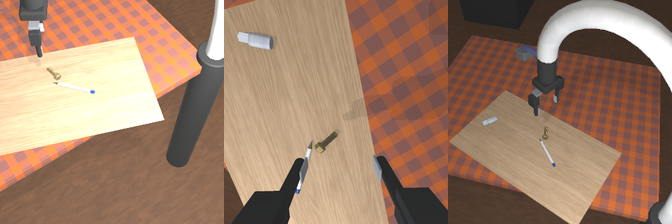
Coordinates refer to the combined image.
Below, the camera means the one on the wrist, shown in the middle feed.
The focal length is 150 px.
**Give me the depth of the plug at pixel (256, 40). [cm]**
20.4

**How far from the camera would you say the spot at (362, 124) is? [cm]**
24.0

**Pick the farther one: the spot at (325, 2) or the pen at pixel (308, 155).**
pen at pixel (308, 155)

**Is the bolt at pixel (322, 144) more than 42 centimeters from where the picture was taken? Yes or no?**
no

